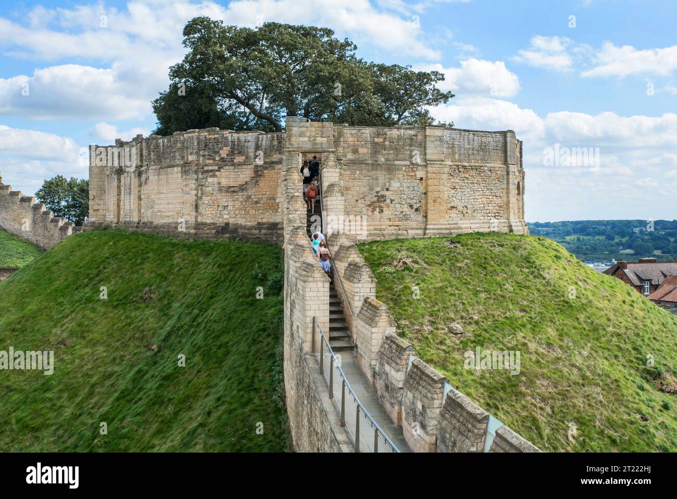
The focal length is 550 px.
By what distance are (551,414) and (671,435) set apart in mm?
4159

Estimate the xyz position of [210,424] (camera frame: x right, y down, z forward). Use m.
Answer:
(-3.73, 5.07, 15.84)

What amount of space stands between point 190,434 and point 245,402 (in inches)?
68.8

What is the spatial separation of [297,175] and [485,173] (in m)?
10.4

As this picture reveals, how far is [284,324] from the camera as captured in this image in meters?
17.3

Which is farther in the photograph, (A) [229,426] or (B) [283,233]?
(B) [283,233]

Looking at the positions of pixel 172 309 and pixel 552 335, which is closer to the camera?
pixel 552 335

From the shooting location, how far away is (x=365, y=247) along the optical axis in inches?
932

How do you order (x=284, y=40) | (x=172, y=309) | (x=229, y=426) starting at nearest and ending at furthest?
(x=229, y=426), (x=172, y=309), (x=284, y=40)

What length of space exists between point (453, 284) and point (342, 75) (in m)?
19.0

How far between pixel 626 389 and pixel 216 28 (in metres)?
32.9

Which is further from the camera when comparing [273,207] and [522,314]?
[273,207]

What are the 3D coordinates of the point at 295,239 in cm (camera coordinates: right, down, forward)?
(-128, -29, 1622)

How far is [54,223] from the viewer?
5084cm

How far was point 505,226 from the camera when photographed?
27812 millimetres

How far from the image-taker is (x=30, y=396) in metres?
22.2

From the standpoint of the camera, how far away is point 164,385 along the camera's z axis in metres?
19.3

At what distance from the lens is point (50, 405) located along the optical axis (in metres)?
21.3

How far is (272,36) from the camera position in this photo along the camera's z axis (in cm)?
3784

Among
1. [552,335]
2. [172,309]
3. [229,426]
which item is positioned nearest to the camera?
[229,426]

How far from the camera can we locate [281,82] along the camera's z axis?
35719 millimetres

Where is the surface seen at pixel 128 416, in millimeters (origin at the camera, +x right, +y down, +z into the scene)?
(-7141, 5678, 18578)
